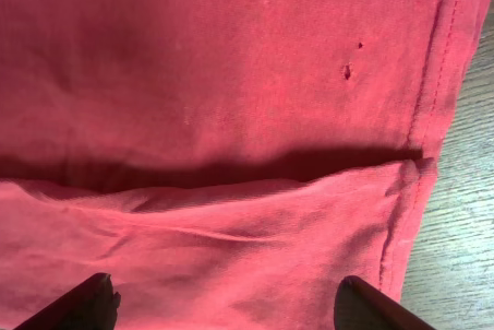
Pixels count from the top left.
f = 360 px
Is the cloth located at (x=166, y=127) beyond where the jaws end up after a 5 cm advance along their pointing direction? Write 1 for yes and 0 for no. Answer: 1
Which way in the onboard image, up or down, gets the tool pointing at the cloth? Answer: up
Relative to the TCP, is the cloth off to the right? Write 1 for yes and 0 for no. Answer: 0
